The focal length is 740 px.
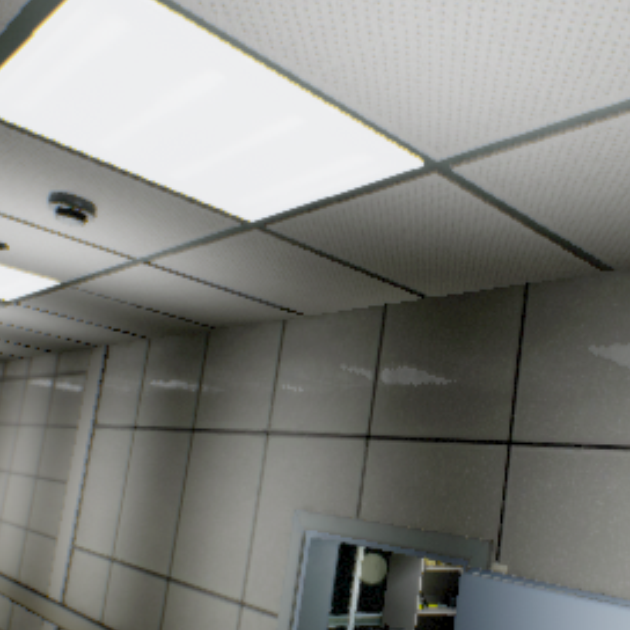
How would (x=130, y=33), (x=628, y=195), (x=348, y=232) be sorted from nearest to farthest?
(x=130, y=33) → (x=628, y=195) → (x=348, y=232)

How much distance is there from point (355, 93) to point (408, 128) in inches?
7.4

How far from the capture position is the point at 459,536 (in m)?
3.01

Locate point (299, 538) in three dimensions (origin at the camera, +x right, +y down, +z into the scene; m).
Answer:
(-0.07, 1.21, 3.90)

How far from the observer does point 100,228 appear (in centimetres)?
346

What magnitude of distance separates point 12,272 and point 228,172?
94.7 inches

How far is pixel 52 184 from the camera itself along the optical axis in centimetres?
304

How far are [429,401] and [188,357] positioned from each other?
8.21ft

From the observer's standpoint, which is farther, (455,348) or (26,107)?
(455,348)

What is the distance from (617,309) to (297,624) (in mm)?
2312

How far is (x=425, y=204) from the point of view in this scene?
2.53 m

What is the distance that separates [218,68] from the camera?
1998 millimetres

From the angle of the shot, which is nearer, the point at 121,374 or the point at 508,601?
the point at 508,601

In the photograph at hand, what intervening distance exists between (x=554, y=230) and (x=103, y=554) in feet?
15.2

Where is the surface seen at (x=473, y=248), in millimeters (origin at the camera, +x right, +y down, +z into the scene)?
(621, -240, 2841)

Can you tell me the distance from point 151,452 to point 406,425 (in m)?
2.68

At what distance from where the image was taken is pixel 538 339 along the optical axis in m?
3.01

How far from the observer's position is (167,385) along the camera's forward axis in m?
5.66

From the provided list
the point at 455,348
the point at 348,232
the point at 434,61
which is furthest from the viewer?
the point at 455,348

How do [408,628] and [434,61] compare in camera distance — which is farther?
[408,628]

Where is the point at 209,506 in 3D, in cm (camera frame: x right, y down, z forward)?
(-64, 124, 478)

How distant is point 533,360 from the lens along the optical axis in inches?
118

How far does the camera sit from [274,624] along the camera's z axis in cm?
393
